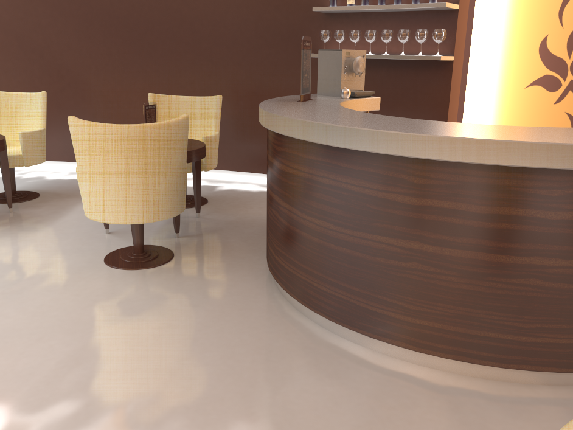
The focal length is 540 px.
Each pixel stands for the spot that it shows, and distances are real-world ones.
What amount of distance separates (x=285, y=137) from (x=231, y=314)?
1.03 meters

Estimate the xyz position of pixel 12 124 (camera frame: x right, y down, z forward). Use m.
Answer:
(-2.74, -0.90, 5.45)

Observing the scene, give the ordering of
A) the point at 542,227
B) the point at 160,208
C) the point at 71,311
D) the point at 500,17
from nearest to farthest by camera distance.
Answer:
the point at 542,227
the point at 71,311
the point at 160,208
the point at 500,17

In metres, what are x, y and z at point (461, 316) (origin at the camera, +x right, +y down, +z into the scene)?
(0.77, 0.45, 2.36)

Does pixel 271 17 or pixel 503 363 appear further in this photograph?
pixel 271 17

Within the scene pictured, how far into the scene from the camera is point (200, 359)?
2.58 meters

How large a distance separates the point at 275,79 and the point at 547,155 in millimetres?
4070

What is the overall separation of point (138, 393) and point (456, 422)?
4.36ft

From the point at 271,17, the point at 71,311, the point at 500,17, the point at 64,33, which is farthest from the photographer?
the point at 64,33

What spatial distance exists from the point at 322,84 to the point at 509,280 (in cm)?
237

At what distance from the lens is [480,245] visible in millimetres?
2249

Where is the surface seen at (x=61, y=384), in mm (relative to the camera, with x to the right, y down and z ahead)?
(-987, 741, 2375)

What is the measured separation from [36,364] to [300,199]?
58.6 inches

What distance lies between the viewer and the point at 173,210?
3.57 m

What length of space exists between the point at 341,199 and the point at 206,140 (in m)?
2.59

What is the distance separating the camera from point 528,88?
16.5 feet

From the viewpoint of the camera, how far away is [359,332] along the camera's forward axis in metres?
2.65

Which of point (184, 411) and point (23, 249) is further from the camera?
point (23, 249)

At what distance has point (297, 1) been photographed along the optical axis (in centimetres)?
545

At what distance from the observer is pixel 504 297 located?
228 cm

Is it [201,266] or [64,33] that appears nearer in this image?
[201,266]

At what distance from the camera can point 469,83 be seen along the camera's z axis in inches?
217

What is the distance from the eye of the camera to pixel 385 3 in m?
4.90
